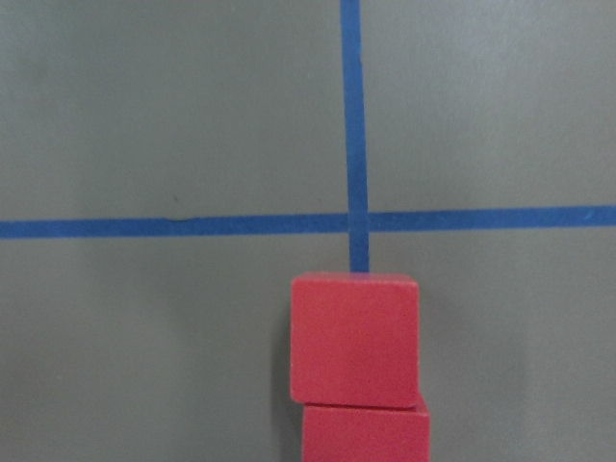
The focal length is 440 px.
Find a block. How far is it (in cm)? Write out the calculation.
Pixel: (353, 320)
Edge pixels: (291, 340), (418, 340)
Apparent size = 418 − 291 = 127 px
True size ≈ 5.1 cm
Depth = focal length × true size ÷ apparent size = 440 × 5.1 ÷ 127 = 17.7 cm
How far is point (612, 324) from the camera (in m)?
0.211
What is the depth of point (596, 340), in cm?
21.1
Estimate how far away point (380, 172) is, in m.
0.228
